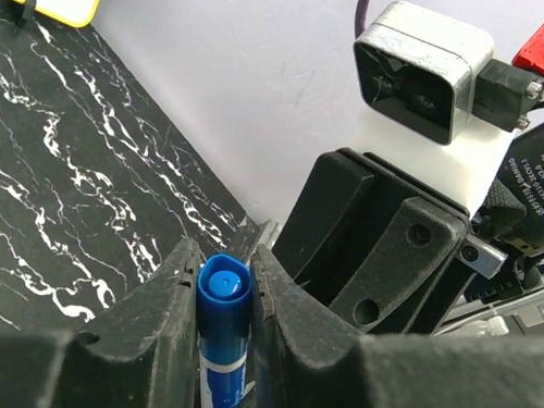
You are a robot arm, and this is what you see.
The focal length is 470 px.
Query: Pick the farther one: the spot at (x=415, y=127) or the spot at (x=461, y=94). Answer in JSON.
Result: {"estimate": "spot at (x=415, y=127)"}
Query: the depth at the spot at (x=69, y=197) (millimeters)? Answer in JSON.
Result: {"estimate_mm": 527}
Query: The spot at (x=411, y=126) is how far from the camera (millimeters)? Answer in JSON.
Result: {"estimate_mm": 192}
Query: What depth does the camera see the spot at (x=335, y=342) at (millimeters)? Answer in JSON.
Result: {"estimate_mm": 76}
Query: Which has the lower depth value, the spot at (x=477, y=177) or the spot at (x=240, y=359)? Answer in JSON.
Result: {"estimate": "spot at (x=240, y=359)"}
